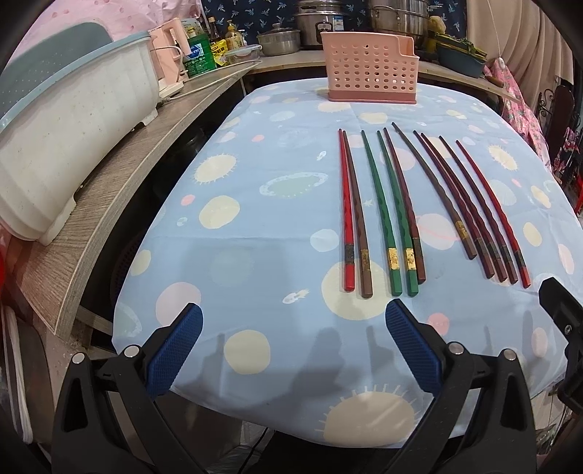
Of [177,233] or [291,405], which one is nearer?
[291,405]

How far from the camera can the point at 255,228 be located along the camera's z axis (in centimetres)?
21.2

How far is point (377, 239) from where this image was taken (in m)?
0.183

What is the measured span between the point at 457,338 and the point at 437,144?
0.260 metres

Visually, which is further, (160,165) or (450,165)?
(160,165)

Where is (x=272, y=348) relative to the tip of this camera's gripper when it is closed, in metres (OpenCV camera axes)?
(-0.014, 0.044, 0.013)

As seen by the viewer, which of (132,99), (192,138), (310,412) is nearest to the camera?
(310,412)

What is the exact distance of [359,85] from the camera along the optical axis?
0.341m

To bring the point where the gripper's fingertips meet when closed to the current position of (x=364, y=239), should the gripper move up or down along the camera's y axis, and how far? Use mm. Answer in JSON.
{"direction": "up", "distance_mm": 32}

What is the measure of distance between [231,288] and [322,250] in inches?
3.22

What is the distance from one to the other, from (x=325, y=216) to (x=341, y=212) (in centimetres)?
1.6

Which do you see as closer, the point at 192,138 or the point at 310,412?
the point at 310,412

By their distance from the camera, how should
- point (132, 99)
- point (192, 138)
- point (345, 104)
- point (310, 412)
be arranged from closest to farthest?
point (310, 412)
point (132, 99)
point (345, 104)
point (192, 138)

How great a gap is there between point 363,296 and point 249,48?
0.924m

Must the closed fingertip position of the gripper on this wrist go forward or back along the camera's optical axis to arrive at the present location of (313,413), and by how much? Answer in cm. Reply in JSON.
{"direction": "back", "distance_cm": 1.9}

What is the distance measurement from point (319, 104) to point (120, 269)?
614 mm

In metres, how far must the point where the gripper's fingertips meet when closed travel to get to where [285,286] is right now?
0.042

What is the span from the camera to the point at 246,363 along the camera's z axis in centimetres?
13.8

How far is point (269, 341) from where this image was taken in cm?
14.7

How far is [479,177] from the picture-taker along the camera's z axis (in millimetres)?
206

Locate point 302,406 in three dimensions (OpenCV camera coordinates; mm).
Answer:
(7, 111, 115)

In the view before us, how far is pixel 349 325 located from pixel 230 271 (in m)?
0.108

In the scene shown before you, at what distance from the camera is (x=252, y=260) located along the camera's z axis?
191mm

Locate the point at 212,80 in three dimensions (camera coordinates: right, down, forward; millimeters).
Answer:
(-205, -399, 445)

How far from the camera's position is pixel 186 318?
0.092m

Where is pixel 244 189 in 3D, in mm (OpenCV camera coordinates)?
(-54, -53, 249)

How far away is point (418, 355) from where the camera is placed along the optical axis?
0.235ft
